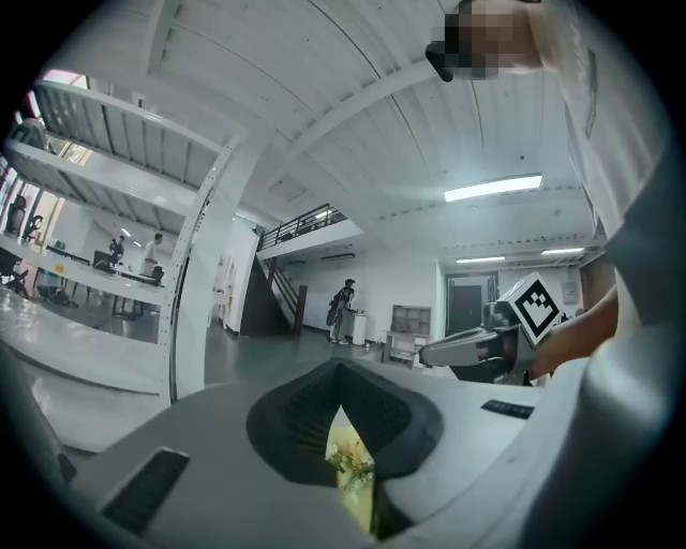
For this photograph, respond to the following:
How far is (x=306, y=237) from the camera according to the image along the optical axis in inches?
173.37

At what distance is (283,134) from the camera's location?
148.8 centimetres

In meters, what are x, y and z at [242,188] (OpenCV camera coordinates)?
(-0.886, -0.756, 1.189)

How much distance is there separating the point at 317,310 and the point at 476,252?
4.999 meters

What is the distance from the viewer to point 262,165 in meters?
4.770

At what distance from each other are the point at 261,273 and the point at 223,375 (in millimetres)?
4486

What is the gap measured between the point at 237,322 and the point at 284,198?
20.416 feet

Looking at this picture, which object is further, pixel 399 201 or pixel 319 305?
pixel 319 305

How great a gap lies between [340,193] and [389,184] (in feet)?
2.473

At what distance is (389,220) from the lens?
3056 mm

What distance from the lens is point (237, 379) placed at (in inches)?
50.46

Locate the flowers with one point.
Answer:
[351,458]

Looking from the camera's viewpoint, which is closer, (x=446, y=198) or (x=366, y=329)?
(x=446, y=198)

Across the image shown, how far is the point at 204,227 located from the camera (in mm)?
955

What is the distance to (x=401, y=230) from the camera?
10.950 feet

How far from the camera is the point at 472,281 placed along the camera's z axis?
18.524ft

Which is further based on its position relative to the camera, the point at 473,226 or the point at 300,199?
the point at 300,199

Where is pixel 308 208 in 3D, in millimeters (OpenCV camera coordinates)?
(-1655, -3056, 7132)
